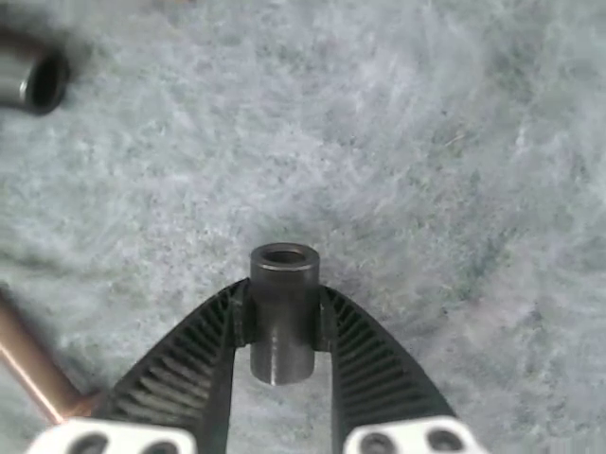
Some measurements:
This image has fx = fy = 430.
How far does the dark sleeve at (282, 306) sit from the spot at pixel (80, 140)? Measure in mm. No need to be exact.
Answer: 75 mm or so.
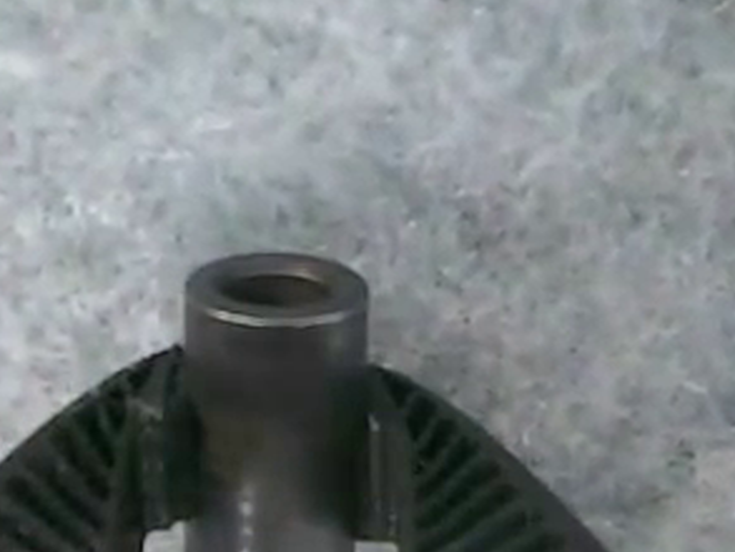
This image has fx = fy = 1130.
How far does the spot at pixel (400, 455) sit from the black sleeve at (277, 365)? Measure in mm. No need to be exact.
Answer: 15 mm or so.
